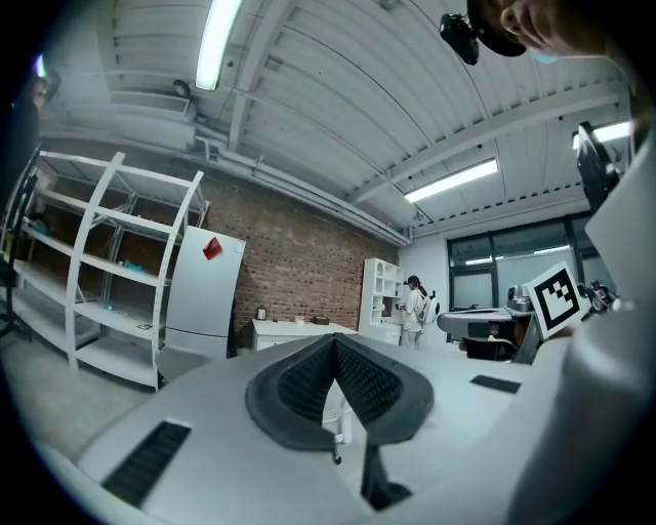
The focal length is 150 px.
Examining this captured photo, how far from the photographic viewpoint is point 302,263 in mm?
2184

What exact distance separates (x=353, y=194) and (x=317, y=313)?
1.975 m

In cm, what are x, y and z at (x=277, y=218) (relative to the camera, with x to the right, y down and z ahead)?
(-73.3, -57.4, 203.9)

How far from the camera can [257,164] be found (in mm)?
1530

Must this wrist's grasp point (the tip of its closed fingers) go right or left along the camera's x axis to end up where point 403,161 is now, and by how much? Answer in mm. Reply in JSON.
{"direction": "right", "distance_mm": 927}

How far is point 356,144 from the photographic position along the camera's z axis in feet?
5.137

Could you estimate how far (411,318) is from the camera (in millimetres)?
2123

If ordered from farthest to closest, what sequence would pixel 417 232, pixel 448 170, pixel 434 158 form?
pixel 417 232, pixel 448 170, pixel 434 158

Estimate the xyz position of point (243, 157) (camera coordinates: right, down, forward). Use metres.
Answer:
(-0.980, -1.164, 1.423)

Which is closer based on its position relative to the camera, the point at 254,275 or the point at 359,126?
the point at 359,126

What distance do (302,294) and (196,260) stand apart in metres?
1.405

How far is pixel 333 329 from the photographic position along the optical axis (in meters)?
1.859

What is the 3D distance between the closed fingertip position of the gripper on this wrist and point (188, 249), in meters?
1.407

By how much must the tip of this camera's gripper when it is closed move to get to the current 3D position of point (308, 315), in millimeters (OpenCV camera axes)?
(-327, 736, 2024)

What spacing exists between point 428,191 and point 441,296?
7.061 ft

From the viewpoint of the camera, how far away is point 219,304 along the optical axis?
1.061m

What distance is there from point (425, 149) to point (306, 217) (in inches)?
72.54

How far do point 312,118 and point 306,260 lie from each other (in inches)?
70.22

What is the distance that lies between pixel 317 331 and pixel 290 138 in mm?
2318

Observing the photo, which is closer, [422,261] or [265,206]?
[265,206]

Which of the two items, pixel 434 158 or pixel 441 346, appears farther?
pixel 441 346

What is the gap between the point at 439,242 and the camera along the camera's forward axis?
9.573ft

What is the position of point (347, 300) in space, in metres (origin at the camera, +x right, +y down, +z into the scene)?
(0.302, 0.693, 2.573)

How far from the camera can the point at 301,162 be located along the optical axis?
192.6 centimetres

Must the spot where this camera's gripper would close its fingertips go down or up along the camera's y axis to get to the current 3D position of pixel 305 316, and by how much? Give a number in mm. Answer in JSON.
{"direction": "down", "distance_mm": 746}

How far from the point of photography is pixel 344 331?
1.818 m

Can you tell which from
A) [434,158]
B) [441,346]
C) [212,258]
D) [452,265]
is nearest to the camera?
[212,258]
